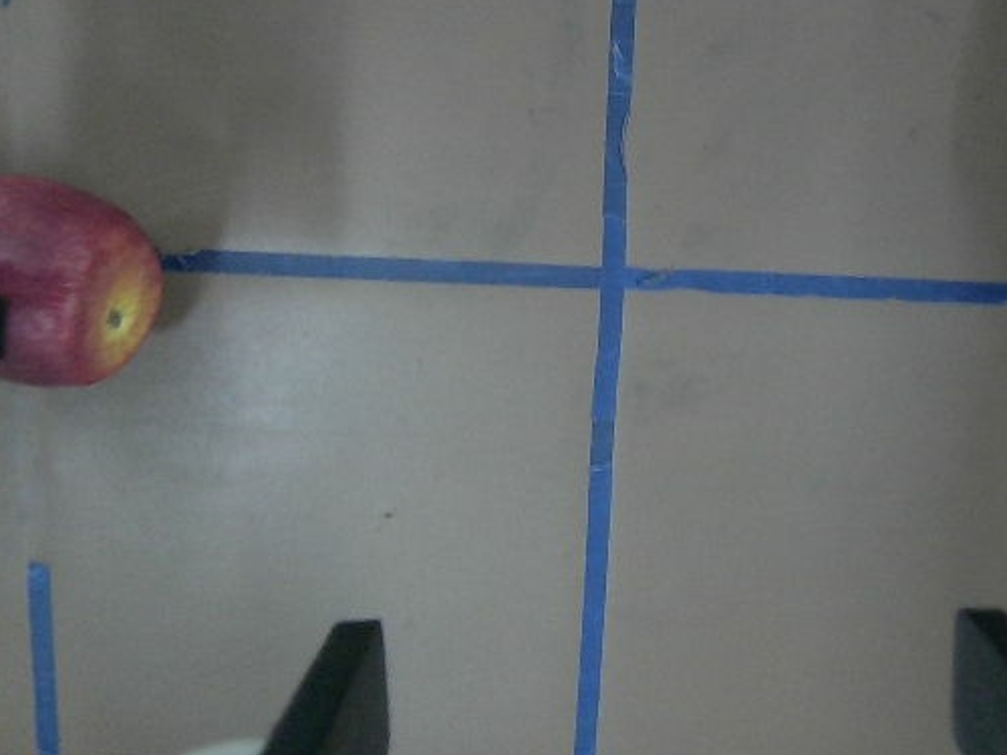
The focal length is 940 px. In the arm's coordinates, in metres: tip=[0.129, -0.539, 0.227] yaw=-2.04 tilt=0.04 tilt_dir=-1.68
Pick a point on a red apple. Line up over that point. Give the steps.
Red apple: pixel (37, 242)
Where the gripper would land: (603, 375)
Gap right in the picture ~ -0.207 m
Gap up in the picture ~ 0.065 m
Picture right, in the arm's axes = (cos(yaw), sin(yaw)) = (cos(-2.04), sin(-2.04)) = (-0.452, -0.892)
Picture up, in the arm's axes = (-sin(yaw), cos(yaw)) = (0.892, -0.452)
Move = gap right * picture right + gap up * picture up = -0.207 * (-0.452, -0.892) + 0.065 * (0.892, -0.452) = (0.152, 0.155) m
Target = tip + move = (0.129, -0.539) + (0.152, 0.155) = (0.281, -0.384) m
Distance to move = sqrt(0.152**2 + 0.155**2) = 0.217 m
Lined up before moving (within 0.02 m)? 0.217 >= 0.02, so no
